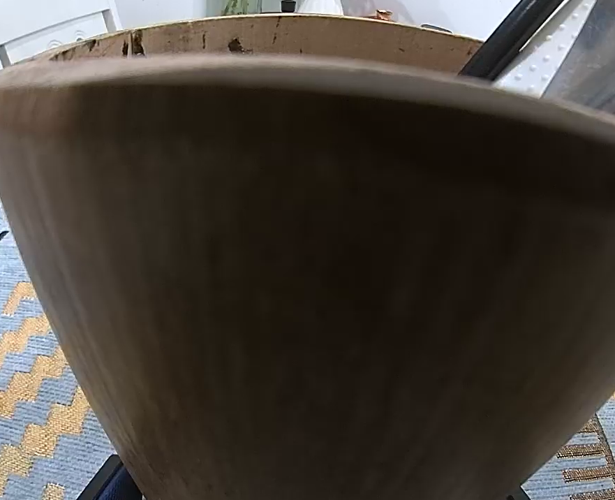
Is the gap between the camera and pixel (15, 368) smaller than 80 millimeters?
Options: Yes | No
No
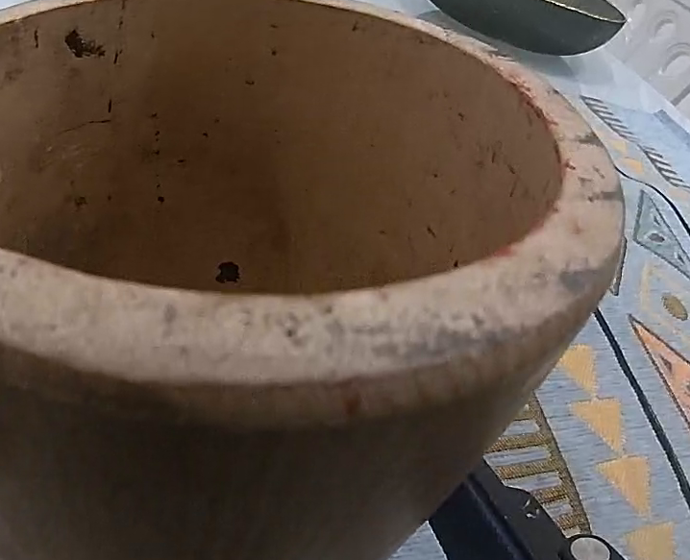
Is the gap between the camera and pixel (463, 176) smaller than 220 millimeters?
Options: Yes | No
Yes
